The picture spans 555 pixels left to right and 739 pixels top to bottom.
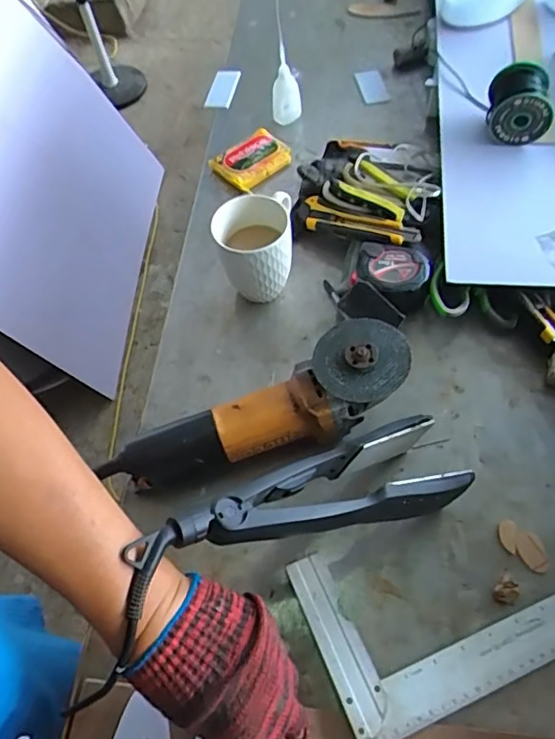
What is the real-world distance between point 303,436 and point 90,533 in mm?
248

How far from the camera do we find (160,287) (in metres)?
1.690

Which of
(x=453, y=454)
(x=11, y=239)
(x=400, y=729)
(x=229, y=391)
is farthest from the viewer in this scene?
(x=11, y=239)

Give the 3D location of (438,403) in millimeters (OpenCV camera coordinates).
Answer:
(167, 36, 583)

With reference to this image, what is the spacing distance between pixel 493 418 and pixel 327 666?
28.5 cm

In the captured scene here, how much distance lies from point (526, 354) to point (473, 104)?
0.376m

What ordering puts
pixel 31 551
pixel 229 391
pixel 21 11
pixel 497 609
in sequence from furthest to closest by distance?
pixel 21 11, pixel 229 391, pixel 497 609, pixel 31 551

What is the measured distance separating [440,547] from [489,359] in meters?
0.213

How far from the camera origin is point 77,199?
174.7 centimetres

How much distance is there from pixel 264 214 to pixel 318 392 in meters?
0.221

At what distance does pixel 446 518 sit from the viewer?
52.2cm

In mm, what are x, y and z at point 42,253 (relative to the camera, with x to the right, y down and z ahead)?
(-773, -382, 1853)

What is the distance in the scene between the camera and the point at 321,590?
1.589ft

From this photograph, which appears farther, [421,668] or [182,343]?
[182,343]

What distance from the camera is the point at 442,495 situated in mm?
472

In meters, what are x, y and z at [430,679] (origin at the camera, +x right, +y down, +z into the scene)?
(0.119, 0.240, 0.440)

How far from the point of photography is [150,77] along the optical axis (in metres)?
2.173

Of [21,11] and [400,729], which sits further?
[21,11]

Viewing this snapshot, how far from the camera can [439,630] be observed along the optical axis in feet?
1.548

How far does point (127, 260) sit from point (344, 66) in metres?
1.030

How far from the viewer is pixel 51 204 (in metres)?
1.766

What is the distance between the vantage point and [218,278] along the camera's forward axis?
69.7cm

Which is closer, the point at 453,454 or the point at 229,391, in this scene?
the point at 453,454
